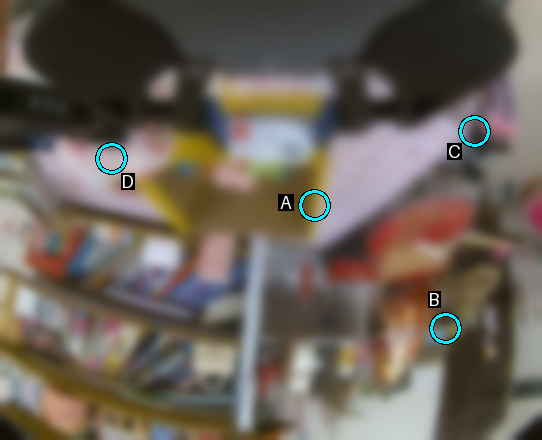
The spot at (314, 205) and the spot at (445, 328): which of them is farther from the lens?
the spot at (445, 328)

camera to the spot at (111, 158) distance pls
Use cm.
15.7 cm

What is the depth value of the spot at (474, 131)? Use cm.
86.0 cm

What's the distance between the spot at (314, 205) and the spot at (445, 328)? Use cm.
107.0 cm

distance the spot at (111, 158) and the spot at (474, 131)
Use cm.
133.3 cm

